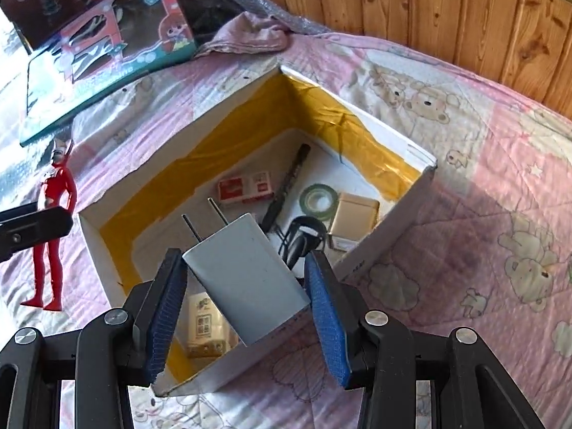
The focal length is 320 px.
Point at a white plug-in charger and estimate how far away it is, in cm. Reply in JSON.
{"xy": [236, 264], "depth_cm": 10.9}
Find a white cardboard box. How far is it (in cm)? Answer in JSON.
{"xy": [256, 130], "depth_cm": 41.9}
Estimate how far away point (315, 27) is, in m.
0.591
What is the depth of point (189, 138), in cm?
36.4
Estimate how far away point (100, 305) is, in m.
0.378
